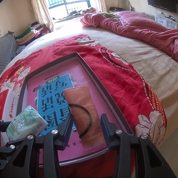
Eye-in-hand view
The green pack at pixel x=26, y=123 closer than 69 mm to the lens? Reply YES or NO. NO
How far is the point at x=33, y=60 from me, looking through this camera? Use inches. 17.5 in
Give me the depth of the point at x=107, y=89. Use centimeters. 19.2 cm
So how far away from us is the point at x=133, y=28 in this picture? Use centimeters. 38.3 cm
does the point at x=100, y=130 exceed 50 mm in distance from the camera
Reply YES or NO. YES
